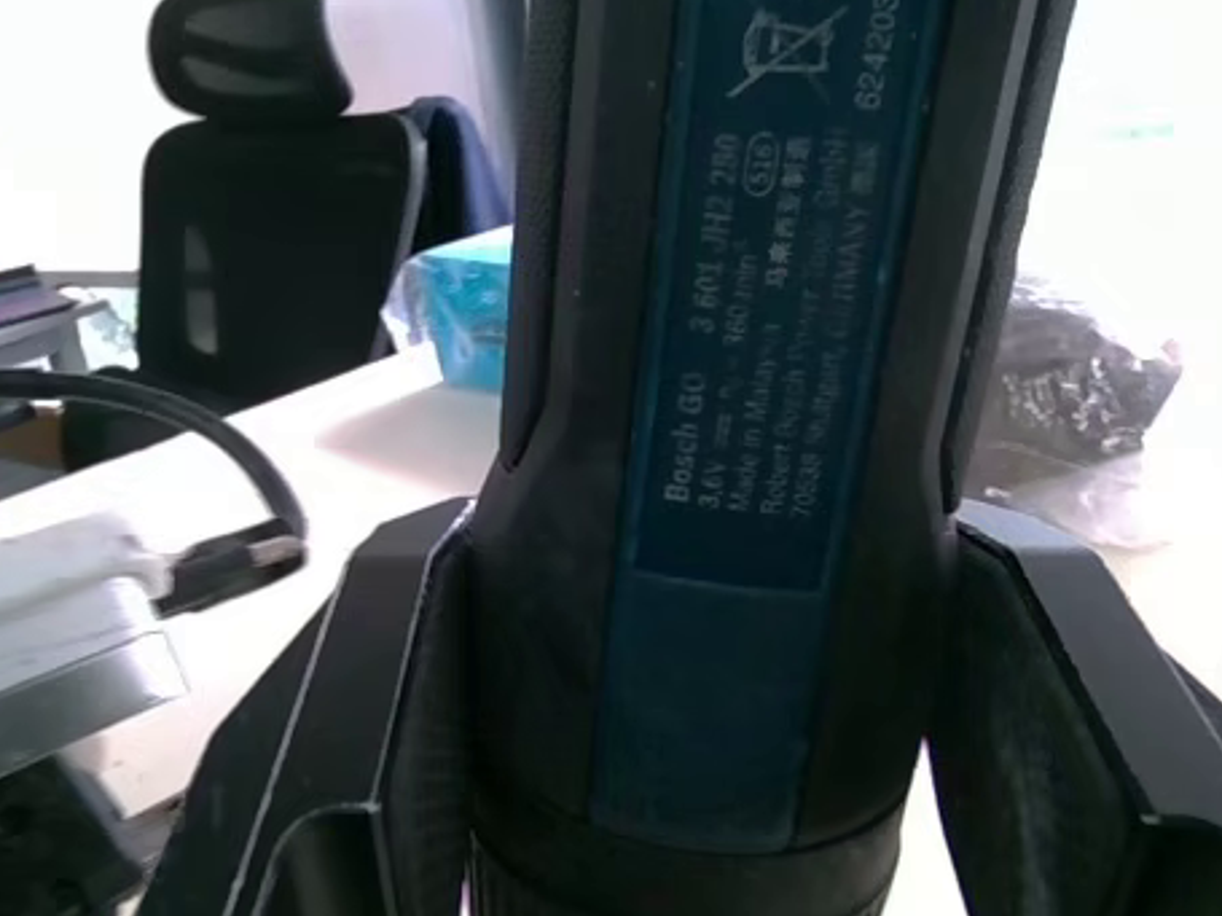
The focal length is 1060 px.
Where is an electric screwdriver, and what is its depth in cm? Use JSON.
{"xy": [796, 47], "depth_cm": 6.0}
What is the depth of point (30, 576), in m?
0.119
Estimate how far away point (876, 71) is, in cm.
6.0
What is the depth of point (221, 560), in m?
0.146
